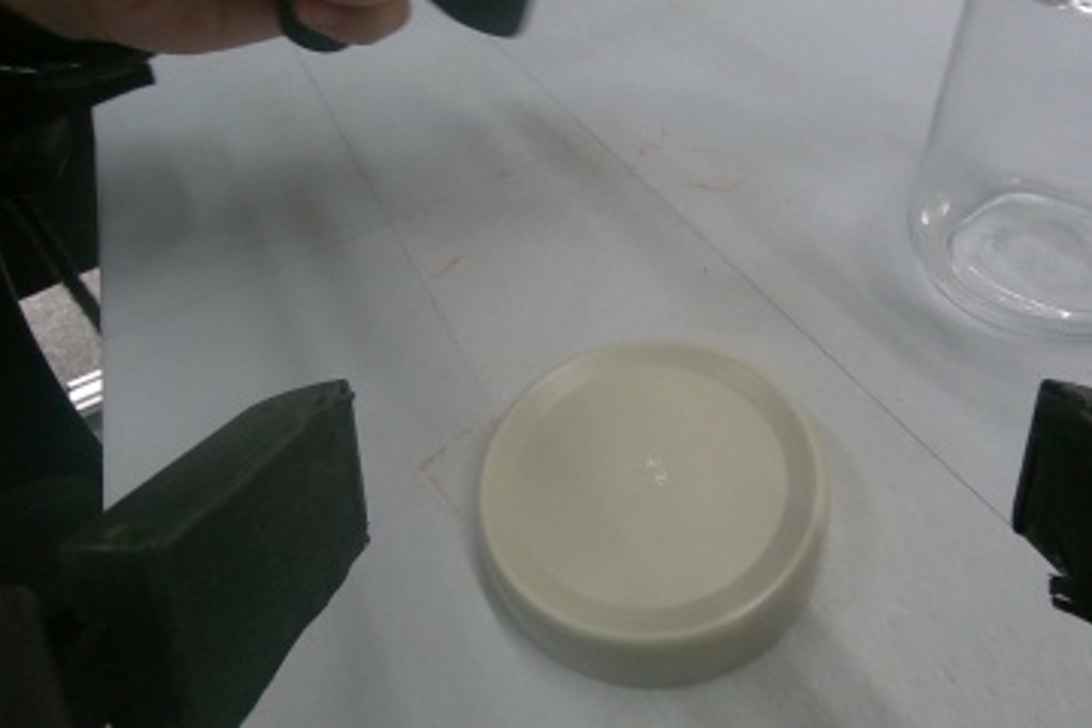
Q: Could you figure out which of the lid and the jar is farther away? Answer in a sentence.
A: Seen from the camera, of the lid and the jar the further one is the jar.
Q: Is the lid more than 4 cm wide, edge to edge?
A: yes
